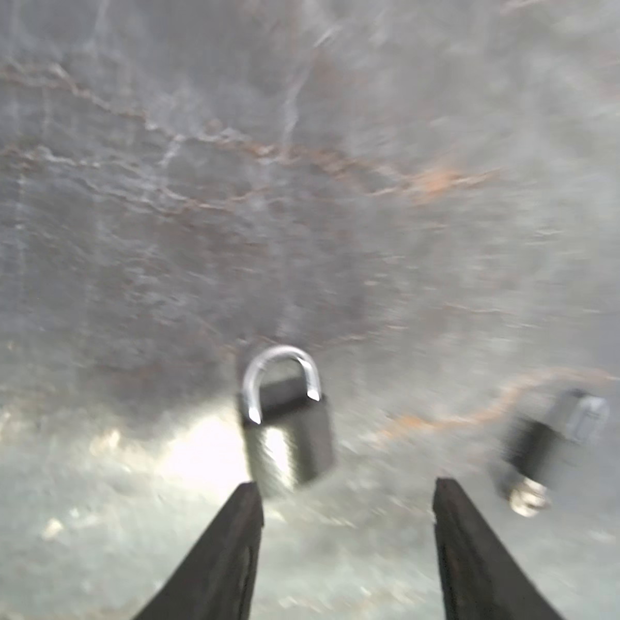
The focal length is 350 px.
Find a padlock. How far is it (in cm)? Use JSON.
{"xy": [284, 407], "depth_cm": 13.1}
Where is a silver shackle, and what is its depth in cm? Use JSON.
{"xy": [281, 352], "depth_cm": 12.9}
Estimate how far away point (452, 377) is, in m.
0.166
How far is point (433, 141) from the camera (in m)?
0.139
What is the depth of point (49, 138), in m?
0.092
